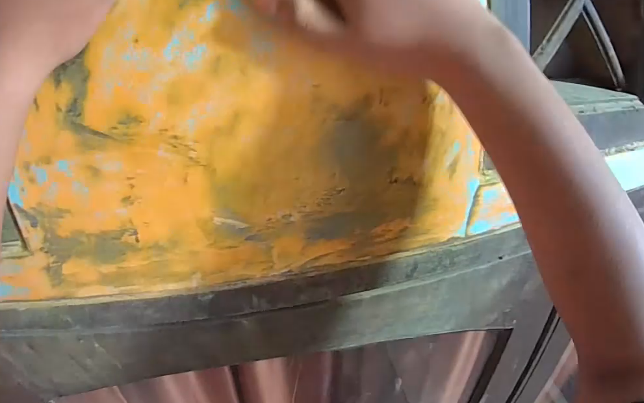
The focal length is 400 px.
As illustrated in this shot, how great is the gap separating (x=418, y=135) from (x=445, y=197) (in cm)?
6.0

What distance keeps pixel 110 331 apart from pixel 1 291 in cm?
10.4

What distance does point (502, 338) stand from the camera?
46.1cm

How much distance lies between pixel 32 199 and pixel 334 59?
225 mm

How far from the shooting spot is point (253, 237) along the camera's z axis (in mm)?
279

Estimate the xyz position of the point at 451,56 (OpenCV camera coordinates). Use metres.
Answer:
(0.074, -0.078, 0.203)

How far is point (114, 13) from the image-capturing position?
0.19 meters

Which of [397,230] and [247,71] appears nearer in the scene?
[247,71]

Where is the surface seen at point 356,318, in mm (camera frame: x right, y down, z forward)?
(35, 109, 364)

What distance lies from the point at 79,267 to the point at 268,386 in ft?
1.73

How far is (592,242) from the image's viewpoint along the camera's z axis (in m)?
0.19

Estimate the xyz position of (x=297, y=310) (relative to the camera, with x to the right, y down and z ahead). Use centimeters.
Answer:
(-2.0, 9.4, 33.9)

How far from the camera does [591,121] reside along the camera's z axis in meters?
0.33

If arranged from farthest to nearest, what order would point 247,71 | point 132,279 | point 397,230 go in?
point 397,230 > point 132,279 > point 247,71

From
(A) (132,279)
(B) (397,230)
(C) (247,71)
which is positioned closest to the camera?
(C) (247,71)

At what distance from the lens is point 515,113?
198 mm

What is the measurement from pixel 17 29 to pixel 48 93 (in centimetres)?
6.3

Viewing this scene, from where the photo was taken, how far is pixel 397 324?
38.2 cm

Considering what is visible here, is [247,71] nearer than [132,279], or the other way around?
[247,71]

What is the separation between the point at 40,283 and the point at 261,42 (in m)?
0.25

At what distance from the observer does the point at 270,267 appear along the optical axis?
11.72 inches

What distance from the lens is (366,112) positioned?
258 millimetres
